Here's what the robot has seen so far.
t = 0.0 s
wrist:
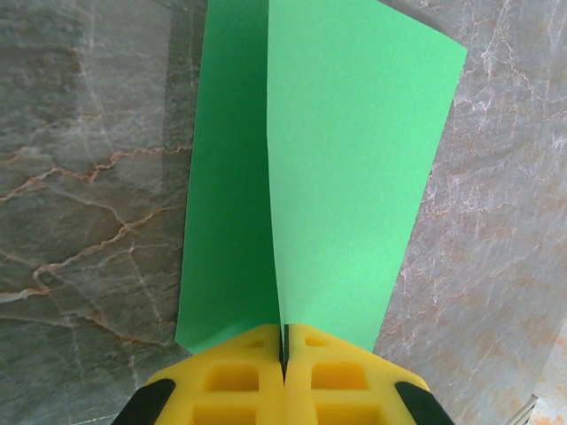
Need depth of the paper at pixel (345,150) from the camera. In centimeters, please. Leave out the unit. 10.5
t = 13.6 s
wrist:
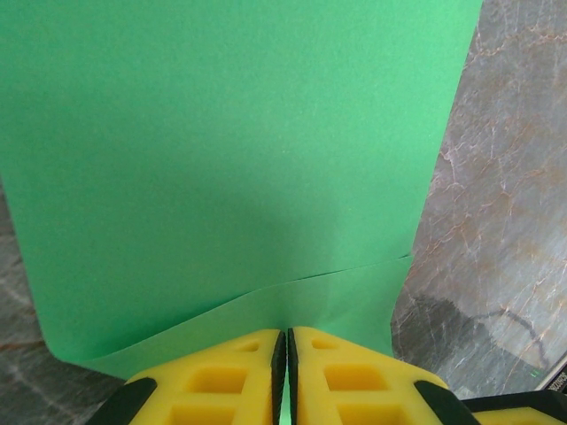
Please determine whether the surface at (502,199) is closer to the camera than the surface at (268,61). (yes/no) no
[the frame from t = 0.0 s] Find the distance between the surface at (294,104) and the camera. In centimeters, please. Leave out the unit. 9.0
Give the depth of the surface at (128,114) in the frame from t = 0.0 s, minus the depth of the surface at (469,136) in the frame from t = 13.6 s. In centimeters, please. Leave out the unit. -4.4
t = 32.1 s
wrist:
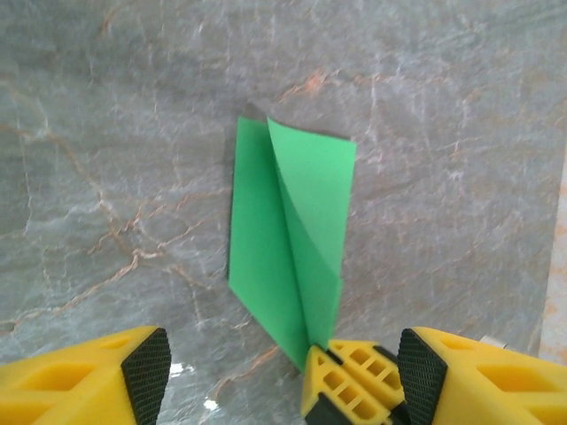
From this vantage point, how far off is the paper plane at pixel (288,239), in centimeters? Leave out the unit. 22.5
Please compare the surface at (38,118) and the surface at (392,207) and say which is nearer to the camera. surface at (38,118)
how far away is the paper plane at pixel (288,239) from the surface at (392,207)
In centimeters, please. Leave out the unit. 11.4
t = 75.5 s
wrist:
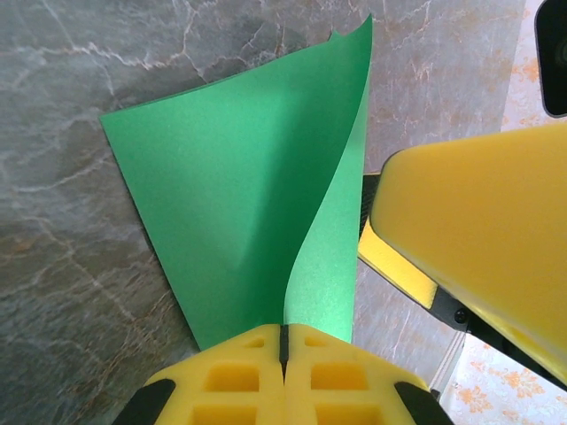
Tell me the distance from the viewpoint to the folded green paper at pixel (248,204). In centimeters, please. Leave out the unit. 9.2
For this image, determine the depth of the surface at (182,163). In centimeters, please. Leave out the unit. 7.7
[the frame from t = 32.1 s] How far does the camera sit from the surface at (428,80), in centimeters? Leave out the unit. 30.9
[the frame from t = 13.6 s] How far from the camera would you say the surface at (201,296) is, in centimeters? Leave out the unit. 7.4
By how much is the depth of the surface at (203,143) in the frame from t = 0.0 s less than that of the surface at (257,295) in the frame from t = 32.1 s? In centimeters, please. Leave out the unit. 13.2
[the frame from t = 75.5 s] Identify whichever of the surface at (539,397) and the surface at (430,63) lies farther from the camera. surface at (539,397)
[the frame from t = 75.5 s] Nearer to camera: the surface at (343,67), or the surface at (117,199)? surface at (117,199)
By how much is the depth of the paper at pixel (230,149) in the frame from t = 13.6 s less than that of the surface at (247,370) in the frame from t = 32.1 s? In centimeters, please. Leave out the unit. 14.9
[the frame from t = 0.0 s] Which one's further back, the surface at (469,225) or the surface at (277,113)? surface at (469,225)
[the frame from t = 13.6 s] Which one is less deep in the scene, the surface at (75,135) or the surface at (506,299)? surface at (75,135)
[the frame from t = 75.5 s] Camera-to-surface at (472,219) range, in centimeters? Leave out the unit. 4.9
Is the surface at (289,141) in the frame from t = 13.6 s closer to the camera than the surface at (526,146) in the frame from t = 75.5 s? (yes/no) no
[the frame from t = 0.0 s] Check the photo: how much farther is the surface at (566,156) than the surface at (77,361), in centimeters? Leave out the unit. 18.1
